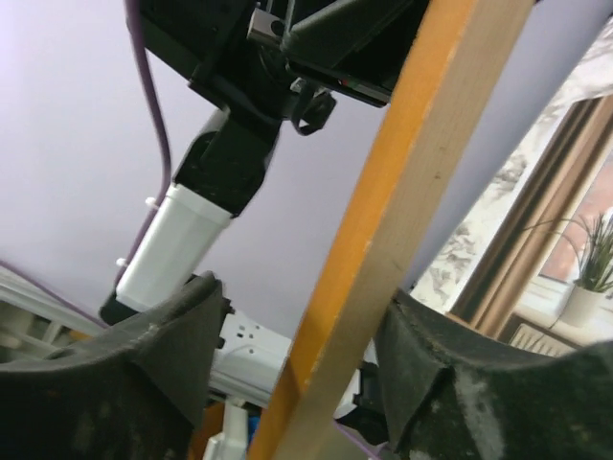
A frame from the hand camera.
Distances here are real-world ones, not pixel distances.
The Euclidean distance from the spot at pixel x=183, y=256 to the spot at pixel x=363, y=85 measures 9.3 inches.
From where the picture was taken, the spot at pixel x=465, y=356 is about 2.6 inches away.
Looking through the camera, the spot at pixel x=363, y=85 is about 6.2 inches away.
The spot at pixel x=183, y=256 is at a depth of 13.1 inches.
Seen from the camera, of the spot at pixel x=478, y=329 and the spot at pixel x=215, y=84 the further one is the spot at pixel x=478, y=329.
